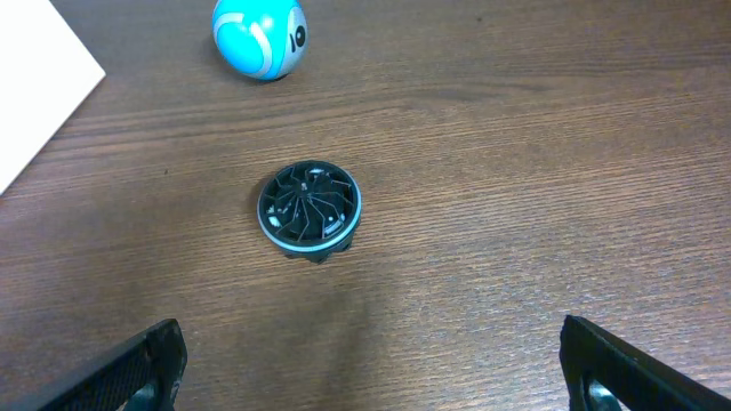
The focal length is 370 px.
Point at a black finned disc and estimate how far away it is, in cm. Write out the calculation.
Position in the image: (310, 211)
Opposite edges: (257, 203), (360, 213)
Size in pixels = √((360 - 257)² + (213 - 203)²) = 103 px
Physical size ≈ 5.3 cm
Distance from the camera = focal length × physical size / size in pixels = 370 × 5.3 / 103 = 19.0 cm
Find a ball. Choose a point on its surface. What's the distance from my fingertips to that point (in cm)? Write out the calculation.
Where the fingertips would meet: at (361, 340), depth ≈ 9.5 cm
Ball: at (259, 38), depth ≈ 22.2 cm
Ahead = object depth - fingertip depth = 22.2 - 9.5 = 12.7 cm
Right of the fingertips ≈ -6.1 cm
Down from the fingertips ≈ -13.4 cm
Distance = √(ahead² + right² + down²) = √(12.7² + (-6.1)² + (-13.4)²) = 19.4 cm
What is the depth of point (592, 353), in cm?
7.9
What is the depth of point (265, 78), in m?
0.248
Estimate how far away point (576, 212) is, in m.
0.207
